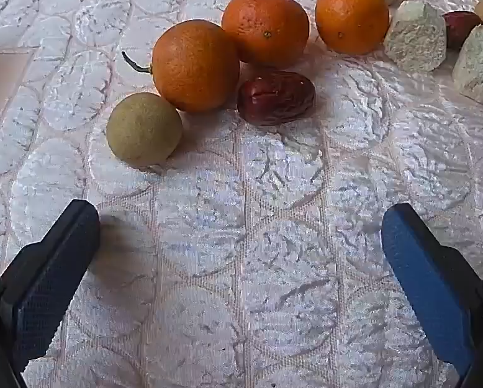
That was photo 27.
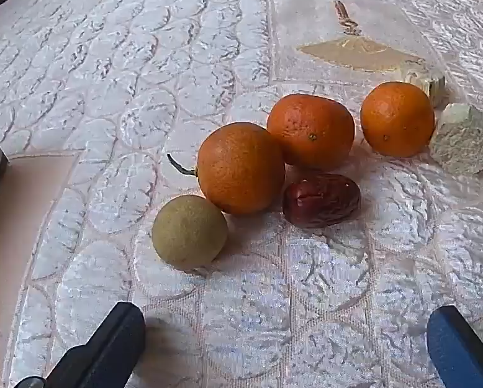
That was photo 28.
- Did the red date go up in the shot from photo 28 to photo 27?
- yes
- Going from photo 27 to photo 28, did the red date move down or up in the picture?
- down
